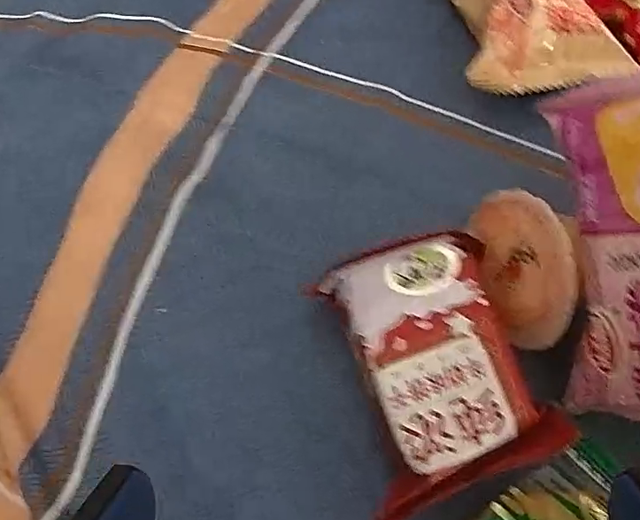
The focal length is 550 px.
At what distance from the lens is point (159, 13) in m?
0.245

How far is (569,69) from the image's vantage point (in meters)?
0.180

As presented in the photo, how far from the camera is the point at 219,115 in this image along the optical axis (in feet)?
0.699

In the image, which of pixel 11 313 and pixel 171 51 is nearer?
pixel 11 313

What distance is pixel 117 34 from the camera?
0.798 ft

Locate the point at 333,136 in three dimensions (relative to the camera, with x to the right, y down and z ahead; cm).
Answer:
(0.4, -4.7, 20.3)

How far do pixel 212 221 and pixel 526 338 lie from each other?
4.53 inches

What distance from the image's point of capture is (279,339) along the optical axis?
0.174 metres

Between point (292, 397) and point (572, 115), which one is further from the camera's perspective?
point (292, 397)

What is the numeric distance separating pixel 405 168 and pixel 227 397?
0.101 meters

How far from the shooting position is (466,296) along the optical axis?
14.9 centimetres

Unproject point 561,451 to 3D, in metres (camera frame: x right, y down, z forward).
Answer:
(0.067, 0.053, 0.135)

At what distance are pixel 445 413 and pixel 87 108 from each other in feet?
0.650

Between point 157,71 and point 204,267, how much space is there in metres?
0.102

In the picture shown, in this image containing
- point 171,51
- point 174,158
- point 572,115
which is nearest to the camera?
point 572,115

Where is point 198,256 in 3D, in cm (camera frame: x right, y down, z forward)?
(-4.3, -0.2, 18.9)

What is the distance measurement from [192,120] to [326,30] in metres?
0.071

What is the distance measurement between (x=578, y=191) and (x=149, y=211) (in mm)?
149

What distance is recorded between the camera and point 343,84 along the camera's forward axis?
0.214m

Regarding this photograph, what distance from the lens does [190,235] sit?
0.193 m

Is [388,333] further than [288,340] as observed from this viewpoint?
No

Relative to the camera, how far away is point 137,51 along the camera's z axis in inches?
9.24

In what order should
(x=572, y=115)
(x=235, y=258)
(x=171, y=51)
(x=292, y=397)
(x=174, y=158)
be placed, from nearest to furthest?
(x=572, y=115), (x=292, y=397), (x=235, y=258), (x=174, y=158), (x=171, y=51)
